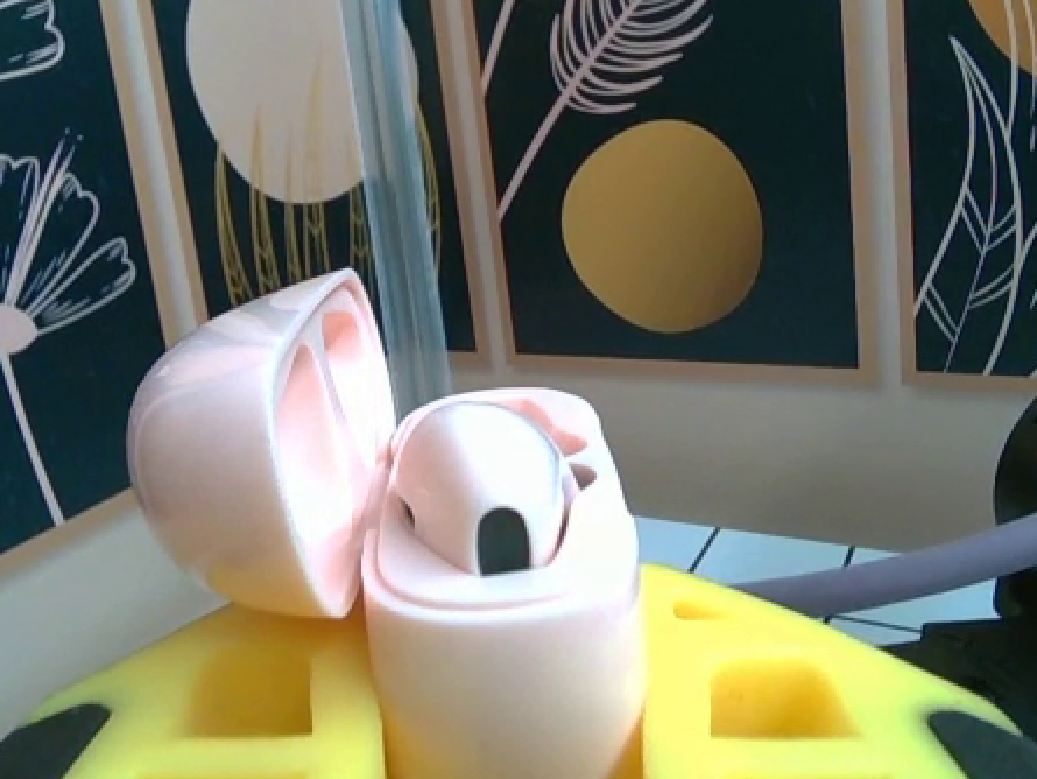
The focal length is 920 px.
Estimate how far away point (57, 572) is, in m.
0.592
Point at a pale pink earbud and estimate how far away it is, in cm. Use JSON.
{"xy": [481, 481], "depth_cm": 6.7}
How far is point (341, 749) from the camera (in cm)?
6.1
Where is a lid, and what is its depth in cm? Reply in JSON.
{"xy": [264, 418], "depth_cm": 6.7}
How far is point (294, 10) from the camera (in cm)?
78.6
